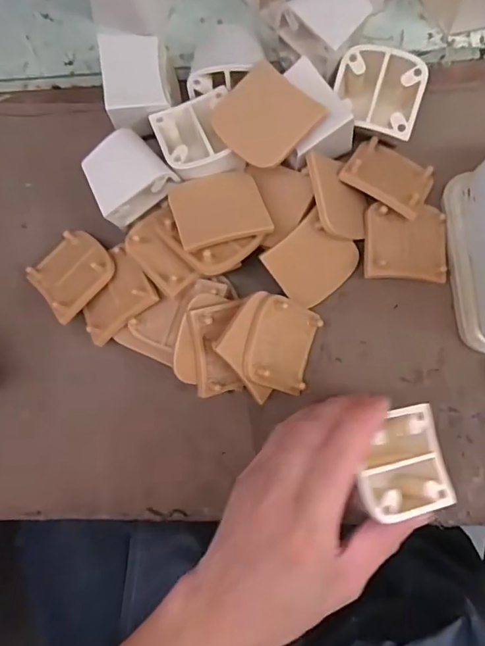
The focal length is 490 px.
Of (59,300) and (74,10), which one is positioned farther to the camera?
(74,10)

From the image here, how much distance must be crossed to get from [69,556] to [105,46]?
388 millimetres

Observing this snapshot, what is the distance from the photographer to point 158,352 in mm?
305

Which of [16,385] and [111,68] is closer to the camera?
[111,68]

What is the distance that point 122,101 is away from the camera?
0.980 feet

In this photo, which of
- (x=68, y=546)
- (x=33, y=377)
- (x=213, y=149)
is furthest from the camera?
(x=68, y=546)

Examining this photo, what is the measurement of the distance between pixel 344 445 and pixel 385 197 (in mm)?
153

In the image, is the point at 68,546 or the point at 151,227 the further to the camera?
the point at 68,546

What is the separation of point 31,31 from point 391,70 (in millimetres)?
251

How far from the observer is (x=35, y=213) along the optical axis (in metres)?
0.34

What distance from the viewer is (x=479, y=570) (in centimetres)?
50.6

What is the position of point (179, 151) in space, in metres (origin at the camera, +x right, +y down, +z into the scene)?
(-0.037, -0.102, 0.291)

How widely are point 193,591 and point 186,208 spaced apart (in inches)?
8.41

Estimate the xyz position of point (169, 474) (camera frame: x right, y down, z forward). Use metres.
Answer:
(-0.046, 0.095, 0.306)

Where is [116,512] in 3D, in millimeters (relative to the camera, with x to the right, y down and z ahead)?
(-81, 121, 314)

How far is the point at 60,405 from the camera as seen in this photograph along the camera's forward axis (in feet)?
1.06

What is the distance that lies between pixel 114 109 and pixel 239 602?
285 mm

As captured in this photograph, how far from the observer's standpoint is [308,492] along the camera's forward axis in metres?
0.23

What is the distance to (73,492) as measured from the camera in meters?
0.31

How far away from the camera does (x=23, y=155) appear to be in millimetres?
344

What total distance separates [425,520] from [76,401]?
0.22 m

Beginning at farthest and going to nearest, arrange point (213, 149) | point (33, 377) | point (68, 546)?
point (68, 546) > point (33, 377) > point (213, 149)

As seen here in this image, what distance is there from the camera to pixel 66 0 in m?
0.35
